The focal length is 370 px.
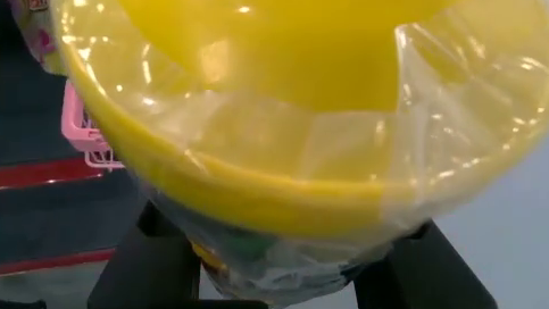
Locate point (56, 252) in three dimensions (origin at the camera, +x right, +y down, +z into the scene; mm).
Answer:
(-545, 247, 894)

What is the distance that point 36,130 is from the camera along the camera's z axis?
23.16 inches

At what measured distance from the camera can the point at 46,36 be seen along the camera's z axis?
0.574 m

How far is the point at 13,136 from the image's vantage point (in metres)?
0.578

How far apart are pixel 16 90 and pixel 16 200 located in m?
0.447

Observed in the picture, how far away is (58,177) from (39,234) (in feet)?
1.423

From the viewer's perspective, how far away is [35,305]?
0.922m

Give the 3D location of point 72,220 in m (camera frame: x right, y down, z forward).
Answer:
(-0.522, 0.173, 0.925)

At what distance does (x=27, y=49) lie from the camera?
646 millimetres

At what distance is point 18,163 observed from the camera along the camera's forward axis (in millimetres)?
563

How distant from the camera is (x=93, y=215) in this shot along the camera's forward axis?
93.7cm

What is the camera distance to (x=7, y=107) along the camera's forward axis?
0.598 metres

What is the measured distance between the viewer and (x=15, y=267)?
0.881 meters

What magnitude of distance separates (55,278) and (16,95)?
22.24 inches

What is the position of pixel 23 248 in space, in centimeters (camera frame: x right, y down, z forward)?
(-62.8, 23.6, 88.7)
